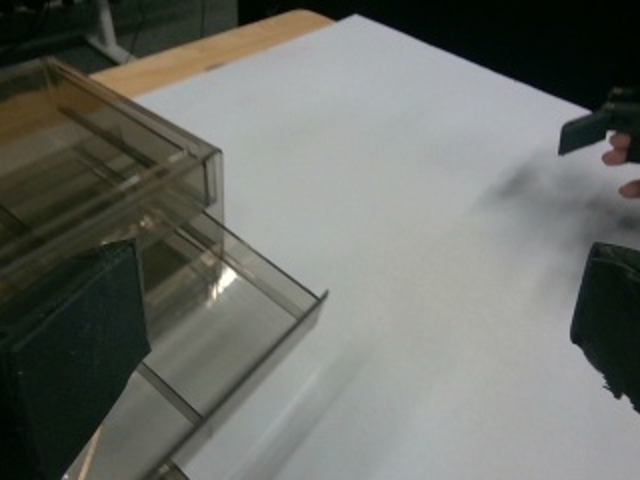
Q1. Work out how far the spot at pixel (465, 429) is from the camera's viewpoint. (in inches)
A1. 9.4 inches

Q2. Camera-to-spot at pixel (295, 199) range? (in inches)
A2. 13.8 inches

Q3. Estimate, in the real 3D scene, the distance from the spot at pixel (295, 199) to the spot at pixel (63, 291). (in inches)
A3. 11.3 inches

Q4. Taking depth into account, what's the distance between the spot at pixel (427, 191) and the spot at pixel (313, 167)? (in inches)
A4. 4.0 inches

Q5. How far does the camera sit from the spot at pixel (131, 131)? (in inches)
A5. 9.0 inches

Q6. Depth estimate for the spot at pixel (63, 291), please. (in inches)
A6. 2.6 inches

Q7. Distance, the spot at pixel (131, 131) to the spot at pixel (237, 95)? (in inches)
A7. 9.3 inches

